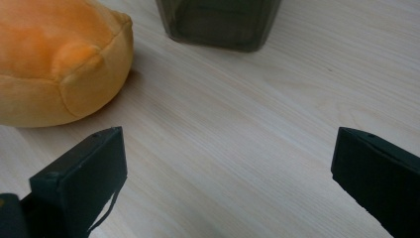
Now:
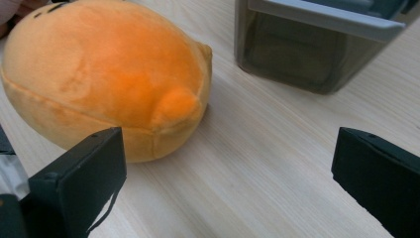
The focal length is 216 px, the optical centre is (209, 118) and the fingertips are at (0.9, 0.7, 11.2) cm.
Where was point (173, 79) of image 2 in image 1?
[72, 33]
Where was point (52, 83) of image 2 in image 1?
out of view
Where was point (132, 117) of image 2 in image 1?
[29, 67]
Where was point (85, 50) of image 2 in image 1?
out of view
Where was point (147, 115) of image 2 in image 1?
[46, 65]
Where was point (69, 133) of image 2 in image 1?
out of view
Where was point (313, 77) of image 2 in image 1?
[239, 39]
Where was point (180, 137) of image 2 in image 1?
[89, 87]
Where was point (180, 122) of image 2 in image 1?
[78, 67]
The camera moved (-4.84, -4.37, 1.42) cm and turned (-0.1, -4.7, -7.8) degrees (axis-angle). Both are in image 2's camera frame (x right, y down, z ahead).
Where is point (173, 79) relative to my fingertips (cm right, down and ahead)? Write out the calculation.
Match in image 1: (72, 33)
Lens distortion: small
With the camera's turn undone = (72, 33) rotated by (0.1, 4.7, 7.8) degrees = (108, 20)
Parallax in x = 108 - 173 = -65 px
Pixels from centre = 108 - 209 = -101 px
Depth = (focal length × move right - pixels from centre × move ahead) / parallax = (216 × (-4.84) - (-101) × 1.42) / (-65) = (-1045.44 - (-143.42)) / (-65) = -902.02 / (-65) = 13.9 cm
Right of the camera = (x - centre x) × depth / focal length = (173 - 209) × 13.9 / 216 = -2.3 cm
Down from the camera = (y - centre y) × depth / focal length = (79 - 118) × 13.9 / 216 = -2.5 cm
From the fingertips = (right, down, depth) - fingertips = (-2.3, -2.5, 13.9) - (0.9, 0.7, 11.2) = (-3.2, -3.2, 2.7) cm
If I closed now, would that point be between the fingertips? no
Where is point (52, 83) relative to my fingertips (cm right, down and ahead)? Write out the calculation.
Match in image 1: out of view, so can't triangulate
Depth ≈ 12.0 cm
Right of the camera = (x - centre x) × depth / focal length = (52 - 209) × 12.0 / 216 = -8.7 cm
Down from the camera = (y - centre y) × depth / focal length = (83 - 118) × 12.0 / 216 = -1.9 cm
From the fingertips = (right, down, depth) - fingertips = (-8.7, -1.9, 12.0) - (0.9, 0.7, 11.2) = (-9.6, -2.6, 0.8) cm
If I closed now, would that point be between the fingertips? no
